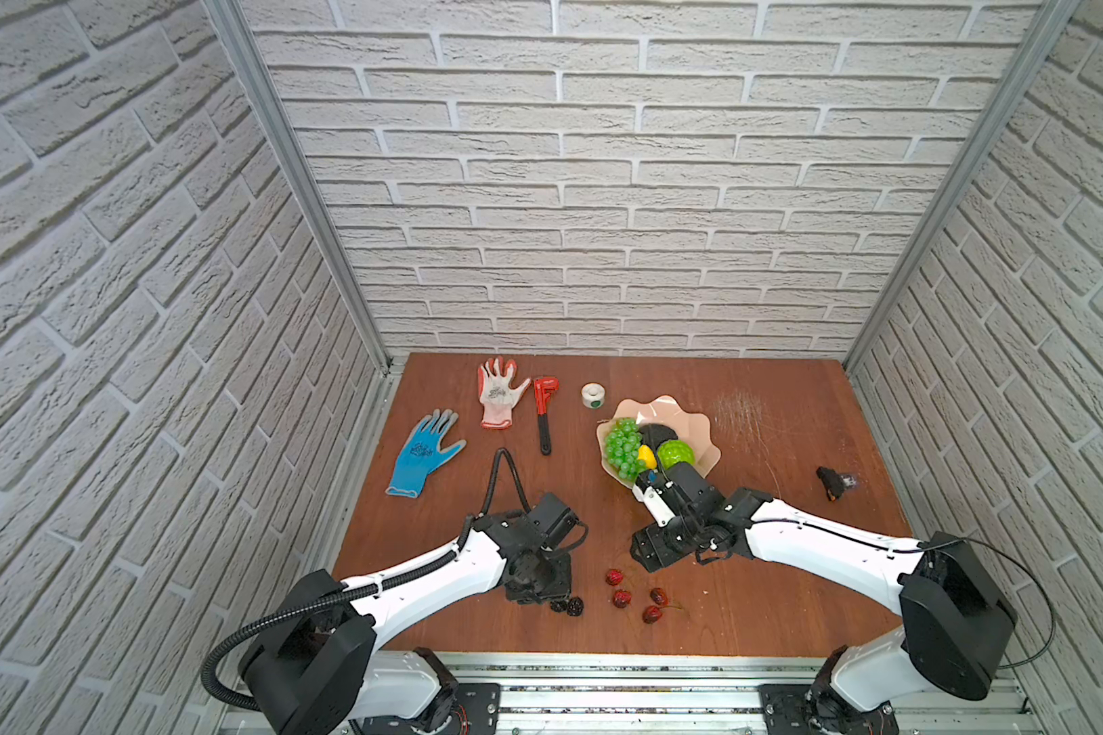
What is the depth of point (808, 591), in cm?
88.5
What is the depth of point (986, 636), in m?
0.453
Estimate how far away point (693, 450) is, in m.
1.029
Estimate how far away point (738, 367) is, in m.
1.257
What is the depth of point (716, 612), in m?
0.857
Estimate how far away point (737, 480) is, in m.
1.046
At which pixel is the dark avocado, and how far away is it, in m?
(655, 434), 1.031 m
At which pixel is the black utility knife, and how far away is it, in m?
(834, 483), 1.015 m
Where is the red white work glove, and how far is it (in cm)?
(499, 392), 116.1 cm
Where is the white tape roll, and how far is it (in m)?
(594, 394), 1.149 m
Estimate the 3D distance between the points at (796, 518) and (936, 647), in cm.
17.1
